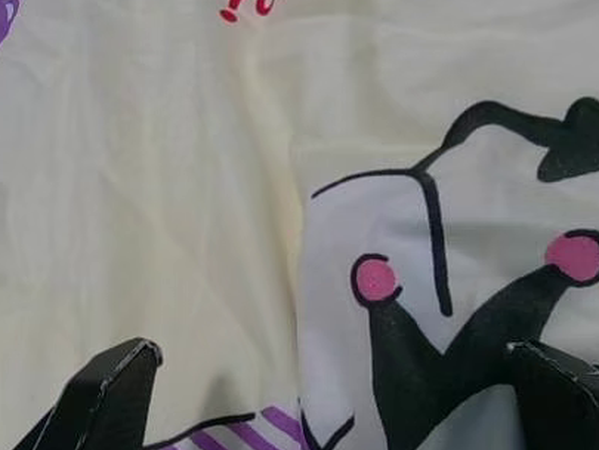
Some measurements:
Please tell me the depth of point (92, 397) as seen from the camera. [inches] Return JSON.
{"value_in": 3.3}
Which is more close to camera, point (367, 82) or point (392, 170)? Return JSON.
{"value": "point (392, 170)"}
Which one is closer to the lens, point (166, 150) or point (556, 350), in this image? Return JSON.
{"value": "point (556, 350)"}
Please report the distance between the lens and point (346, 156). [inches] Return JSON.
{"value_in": 5.7}
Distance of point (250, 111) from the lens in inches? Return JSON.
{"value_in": 7.4}
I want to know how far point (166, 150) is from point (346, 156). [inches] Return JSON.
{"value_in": 2.8}
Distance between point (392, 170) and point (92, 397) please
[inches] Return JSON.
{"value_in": 3.1}
